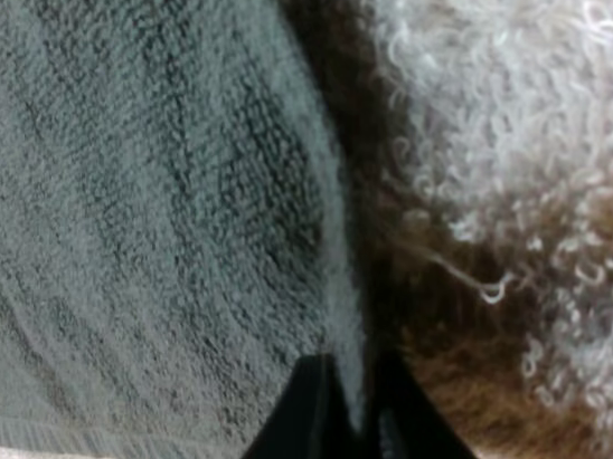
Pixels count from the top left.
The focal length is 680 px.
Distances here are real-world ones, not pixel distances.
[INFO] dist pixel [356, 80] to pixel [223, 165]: 3.2 cm
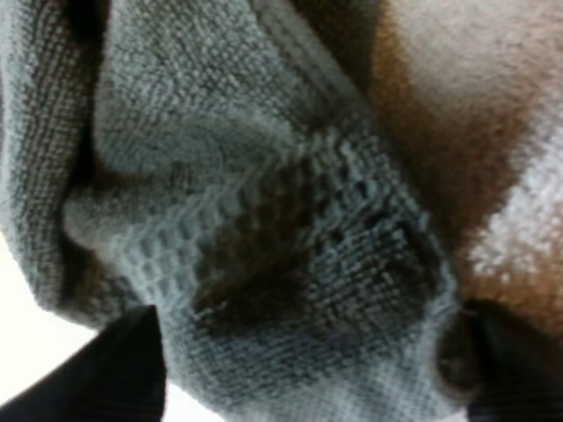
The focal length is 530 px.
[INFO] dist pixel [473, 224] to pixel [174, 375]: 7.9 cm
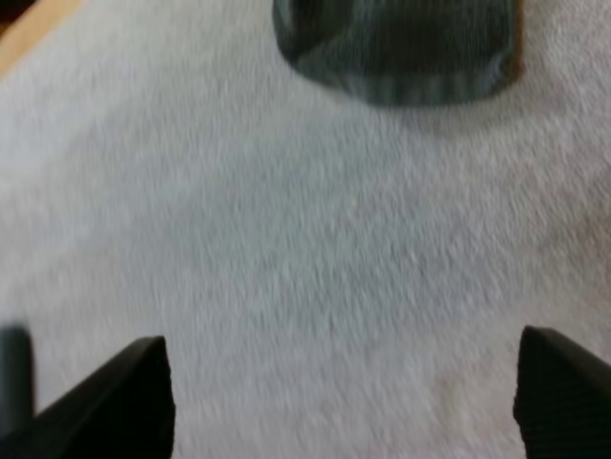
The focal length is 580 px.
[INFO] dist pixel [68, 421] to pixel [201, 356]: 35.2 cm
